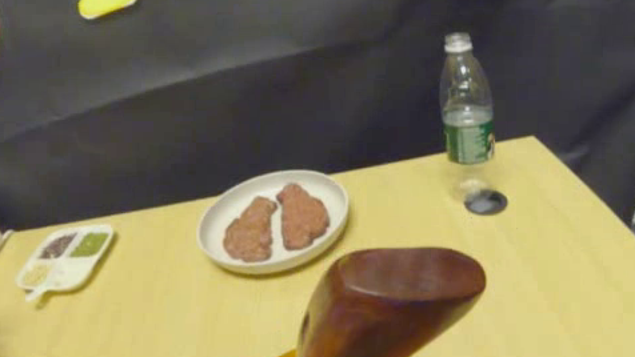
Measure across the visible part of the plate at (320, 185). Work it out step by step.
True span ≈ 20.6 cm
Edges: (199, 244), (346, 200)
Span in the image = √((346 - 199)² + (244 - 200)²) = 153 px
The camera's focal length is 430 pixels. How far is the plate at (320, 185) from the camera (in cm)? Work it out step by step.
Distance = focal length × true span / span in the image = 430 × 20.6 / 153 = 57.9 cm
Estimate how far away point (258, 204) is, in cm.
60.4
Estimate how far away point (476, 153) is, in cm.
47.5
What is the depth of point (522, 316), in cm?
34.7
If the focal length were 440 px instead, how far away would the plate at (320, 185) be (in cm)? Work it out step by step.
Distance = focal length × true span / span in the image = 440 × 20.6 / 153 = 59.2 cm
